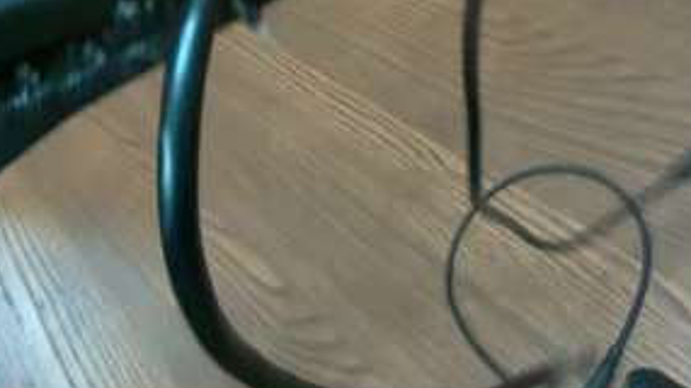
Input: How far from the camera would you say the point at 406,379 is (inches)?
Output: 21.8 inches.
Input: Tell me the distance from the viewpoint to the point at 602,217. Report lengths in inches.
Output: 21.0 inches.
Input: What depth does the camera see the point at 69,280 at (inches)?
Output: 30.2 inches.
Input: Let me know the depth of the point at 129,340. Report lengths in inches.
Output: 27.2 inches.
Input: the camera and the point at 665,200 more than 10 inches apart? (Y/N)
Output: Y.
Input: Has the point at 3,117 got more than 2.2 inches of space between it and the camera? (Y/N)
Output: Y.
